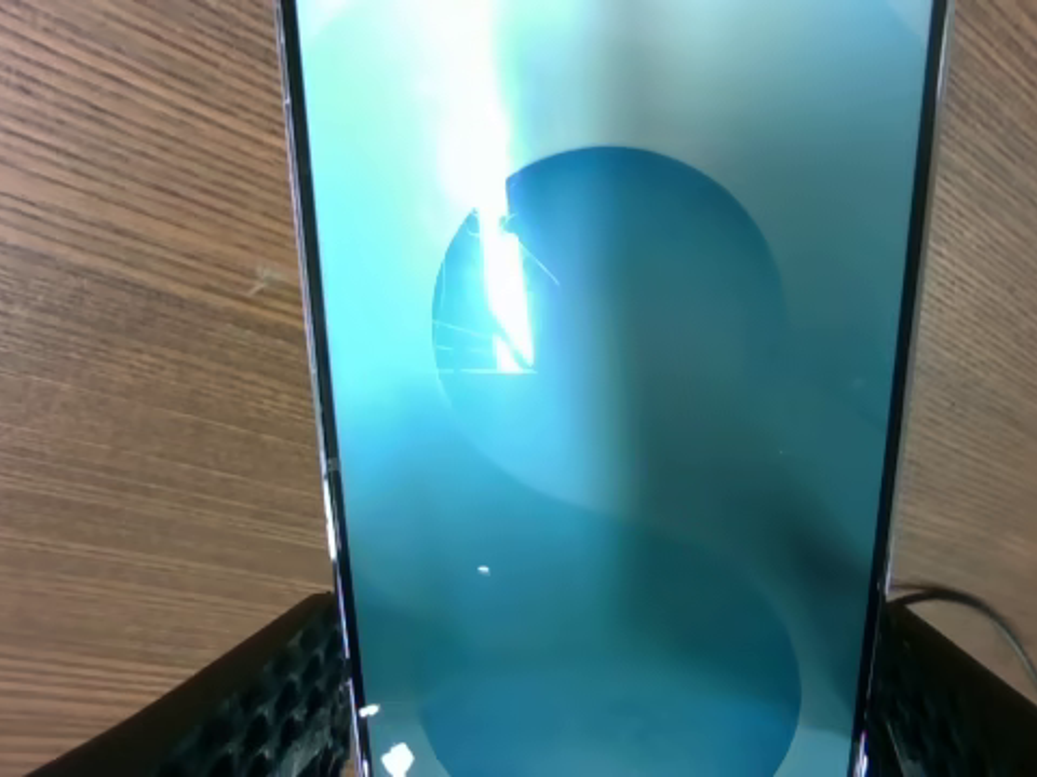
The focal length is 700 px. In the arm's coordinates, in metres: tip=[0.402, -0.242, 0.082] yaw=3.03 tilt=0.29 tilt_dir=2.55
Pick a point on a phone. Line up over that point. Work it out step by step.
Phone: at (610, 389)
Spot straight below the gripper: (603, 638)
Gap right in the picture ≈ 0.002 m
Gap up in the picture ≈ 0.035 m
Picture right, in the arm's axes = (cos(yaw), sin(yaw)) = (cos(3.03), sin(3.03)) = (-0.994, 0.111)
Picture up, in the arm's axes = (-sin(yaw), cos(yaw)) = (-0.111, -0.994)
Move = gap right × picture right + gap up × picture up = 0.002 × (-0.994, 0.111) + 0.035 × (-0.111, -0.994) = (-0.006, -0.035) m
New position = tip + move = (0.402, -0.242) + (-0.006, -0.035) = (0.396, -0.277) m
Length of the move = √((-0.006)² + (-0.035)²) = 0.036 m
Already lined up (within 0.02 m)? 0.036 ≥ 0.02, so no
